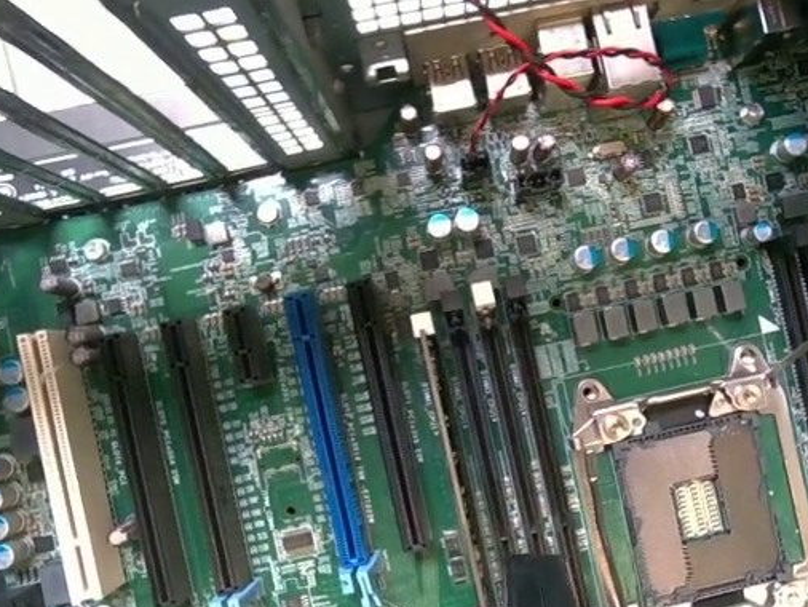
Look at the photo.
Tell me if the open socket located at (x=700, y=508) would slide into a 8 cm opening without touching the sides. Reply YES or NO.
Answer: YES
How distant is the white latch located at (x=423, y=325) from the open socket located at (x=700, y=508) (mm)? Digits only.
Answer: 114
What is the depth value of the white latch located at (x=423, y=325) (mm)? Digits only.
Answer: 194
